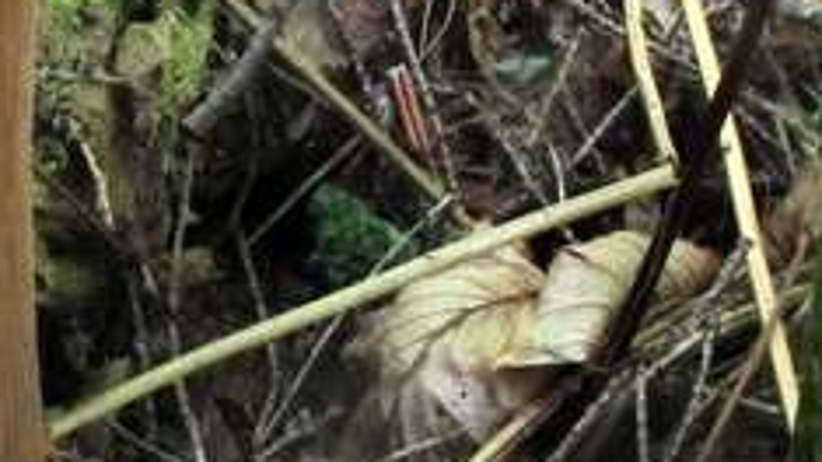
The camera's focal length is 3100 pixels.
The dry brown leaf seen at (603, 292) and the mushroom stem seen at (1, 369) are 8.8 centimeters apart.
The estimated depth of pixel (78, 64) from the camera is 36.5 centimeters.
In this image, the depth of the twig seen at (785, 358) is roughly 34.2 centimeters.
The depth of the mushroom stem seen at (1, 369) is 29.3 centimeters.
Measured in 3D, the distance from pixel (232, 110) to the twig seen at (785, 358) is 7.3 centimeters.
From the viewpoint of this photo, the dry brown leaf seen at (603, 292) is 35.0 centimeters away.
